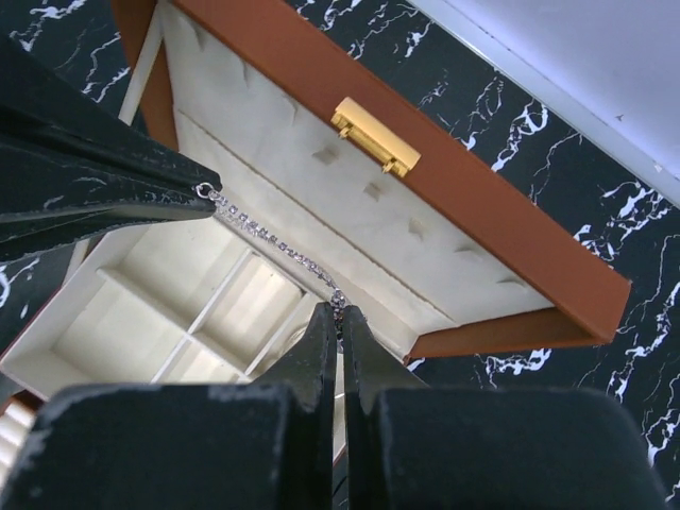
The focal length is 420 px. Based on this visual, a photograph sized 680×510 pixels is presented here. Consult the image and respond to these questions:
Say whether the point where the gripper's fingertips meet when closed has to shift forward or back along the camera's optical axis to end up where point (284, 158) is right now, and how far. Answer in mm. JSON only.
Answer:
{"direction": "forward", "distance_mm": 71}

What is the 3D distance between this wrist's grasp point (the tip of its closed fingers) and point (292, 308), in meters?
0.209

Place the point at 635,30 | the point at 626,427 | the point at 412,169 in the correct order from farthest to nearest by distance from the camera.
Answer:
1. the point at 635,30
2. the point at 412,169
3. the point at 626,427

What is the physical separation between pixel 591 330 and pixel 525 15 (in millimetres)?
326

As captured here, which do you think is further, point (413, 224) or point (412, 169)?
point (413, 224)

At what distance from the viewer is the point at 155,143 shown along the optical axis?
4.66 inches

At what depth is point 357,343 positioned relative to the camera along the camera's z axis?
10.4 cm

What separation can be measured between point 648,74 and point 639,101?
3.4 centimetres

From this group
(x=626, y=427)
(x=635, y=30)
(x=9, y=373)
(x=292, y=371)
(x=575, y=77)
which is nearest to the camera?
(x=626, y=427)

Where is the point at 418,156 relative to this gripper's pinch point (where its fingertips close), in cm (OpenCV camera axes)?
(2.7, -5.4, -0.7)

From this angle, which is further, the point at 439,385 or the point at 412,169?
the point at 439,385

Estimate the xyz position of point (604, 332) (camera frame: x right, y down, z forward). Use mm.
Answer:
(97, 27, 154)

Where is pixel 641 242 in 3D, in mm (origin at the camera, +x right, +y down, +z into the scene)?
(291, -16, 403)

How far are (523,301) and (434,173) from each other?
0.089m

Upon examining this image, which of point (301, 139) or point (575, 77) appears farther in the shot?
point (575, 77)

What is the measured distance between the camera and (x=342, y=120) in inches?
5.49

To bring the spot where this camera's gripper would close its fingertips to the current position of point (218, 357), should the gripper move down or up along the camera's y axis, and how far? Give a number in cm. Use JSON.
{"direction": "down", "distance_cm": 5.4}

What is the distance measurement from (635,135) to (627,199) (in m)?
0.064

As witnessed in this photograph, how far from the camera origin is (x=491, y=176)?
155mm

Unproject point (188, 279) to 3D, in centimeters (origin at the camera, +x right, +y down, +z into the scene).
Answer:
(-12.9, 1.7, 34.3)

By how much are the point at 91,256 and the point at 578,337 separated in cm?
29.2

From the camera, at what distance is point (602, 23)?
32.8 cm

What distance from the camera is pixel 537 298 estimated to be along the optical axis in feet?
0.621

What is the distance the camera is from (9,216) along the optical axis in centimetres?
8.1

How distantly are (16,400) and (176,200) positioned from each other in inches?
11.56

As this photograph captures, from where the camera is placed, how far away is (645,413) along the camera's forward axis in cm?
39.8

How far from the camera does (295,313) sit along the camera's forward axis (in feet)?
1.063
